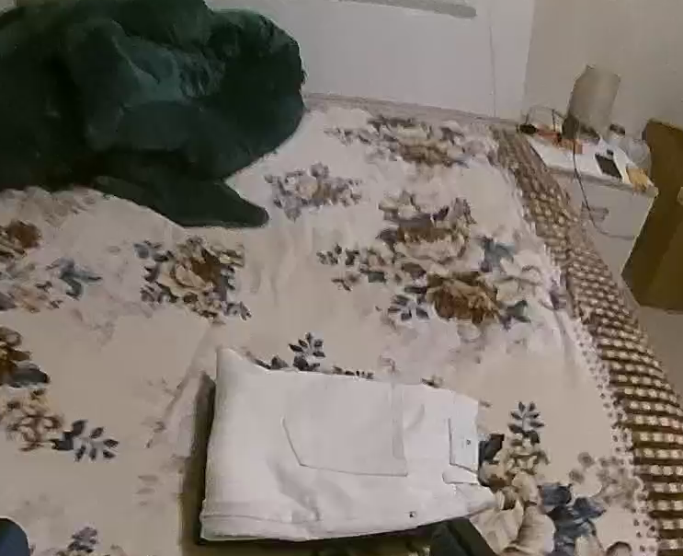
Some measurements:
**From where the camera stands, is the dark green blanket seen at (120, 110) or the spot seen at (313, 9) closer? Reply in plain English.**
Of the dark green blanket seen at (120, 110) and the spot seen at (313, 9), the camera is closer to the dark green blanket.

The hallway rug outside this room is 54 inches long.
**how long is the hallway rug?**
The hallway rug is 54 inches long.

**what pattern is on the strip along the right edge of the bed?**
brown and cream checks

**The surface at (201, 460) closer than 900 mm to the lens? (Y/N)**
Y

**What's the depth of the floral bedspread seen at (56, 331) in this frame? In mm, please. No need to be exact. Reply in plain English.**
The camera's distance to the floral bedspread seen at (56, 331) comes out to 733 mm.

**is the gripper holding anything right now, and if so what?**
nothing that can be seen

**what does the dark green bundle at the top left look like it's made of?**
It looks like a soft, plush fabric.

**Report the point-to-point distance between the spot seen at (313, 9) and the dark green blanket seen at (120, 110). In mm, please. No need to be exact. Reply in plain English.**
The direct distance between the spot seen at (313, 9) and the dark green blanket seen at (120, 110) works out to 806 mm.

